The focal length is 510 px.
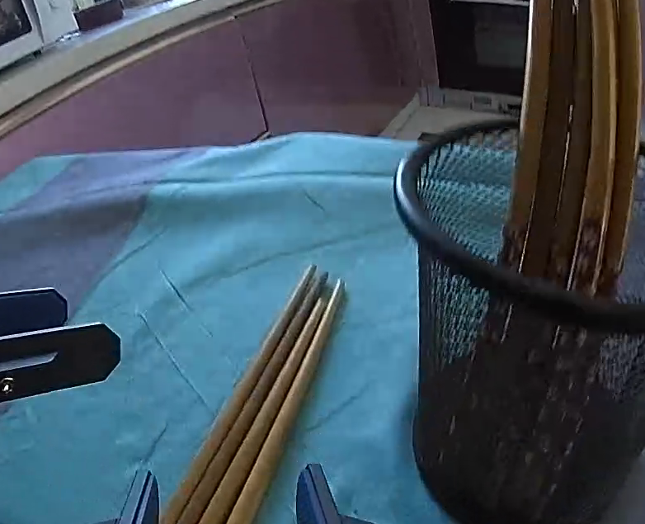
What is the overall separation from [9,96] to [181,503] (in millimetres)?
674

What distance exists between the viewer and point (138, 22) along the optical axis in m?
0.79

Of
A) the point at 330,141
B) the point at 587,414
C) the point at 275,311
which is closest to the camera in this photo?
the point at 587,414

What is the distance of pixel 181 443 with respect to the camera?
0.520 ft

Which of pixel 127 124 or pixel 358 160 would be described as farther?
pixel 127 124

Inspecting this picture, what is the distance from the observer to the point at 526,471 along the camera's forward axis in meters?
0.11

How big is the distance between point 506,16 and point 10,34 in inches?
74.76

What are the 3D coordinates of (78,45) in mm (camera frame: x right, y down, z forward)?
(-366, -369, 700)

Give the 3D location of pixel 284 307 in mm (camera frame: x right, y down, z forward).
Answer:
(-16, 18, 204)

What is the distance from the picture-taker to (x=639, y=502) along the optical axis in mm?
124

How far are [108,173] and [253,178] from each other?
0.490 ft

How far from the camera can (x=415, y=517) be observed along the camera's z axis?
0.13 m

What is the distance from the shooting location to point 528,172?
0.13m

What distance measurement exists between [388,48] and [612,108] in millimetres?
2013

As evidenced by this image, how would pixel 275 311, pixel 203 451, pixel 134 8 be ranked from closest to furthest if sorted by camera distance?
pixel 203 451
pixel 275 311
pixel 134 8

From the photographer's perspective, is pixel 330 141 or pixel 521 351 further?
pixel 330 141

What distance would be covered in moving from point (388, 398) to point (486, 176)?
8.0 cm

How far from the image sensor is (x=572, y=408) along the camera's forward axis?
3.62 inches

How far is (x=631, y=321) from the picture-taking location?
0.07m

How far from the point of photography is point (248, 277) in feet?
0.75

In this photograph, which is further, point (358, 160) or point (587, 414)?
point (358, 160)

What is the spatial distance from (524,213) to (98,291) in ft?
0.66

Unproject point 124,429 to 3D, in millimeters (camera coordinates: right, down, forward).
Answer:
(-72, 60, 167)
